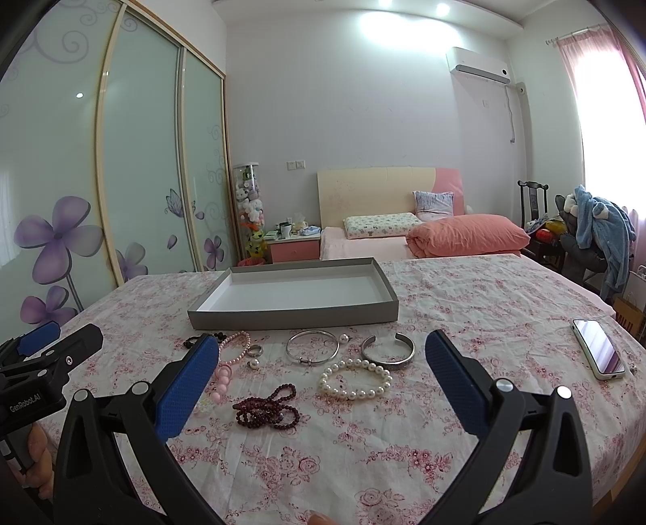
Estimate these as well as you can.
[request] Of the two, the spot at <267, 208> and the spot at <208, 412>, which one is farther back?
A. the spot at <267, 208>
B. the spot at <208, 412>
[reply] A.
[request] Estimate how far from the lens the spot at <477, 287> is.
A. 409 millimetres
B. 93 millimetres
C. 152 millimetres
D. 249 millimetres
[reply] A.
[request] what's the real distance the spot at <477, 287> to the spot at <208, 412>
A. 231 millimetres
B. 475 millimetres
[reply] B.
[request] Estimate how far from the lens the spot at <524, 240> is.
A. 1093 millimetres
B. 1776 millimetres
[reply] A.
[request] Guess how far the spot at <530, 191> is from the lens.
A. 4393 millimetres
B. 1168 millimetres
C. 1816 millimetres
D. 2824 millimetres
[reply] C.
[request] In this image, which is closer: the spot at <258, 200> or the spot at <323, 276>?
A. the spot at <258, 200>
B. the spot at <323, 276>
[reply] B.
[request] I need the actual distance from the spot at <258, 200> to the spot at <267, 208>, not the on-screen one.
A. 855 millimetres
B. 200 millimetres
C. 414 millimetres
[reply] B.
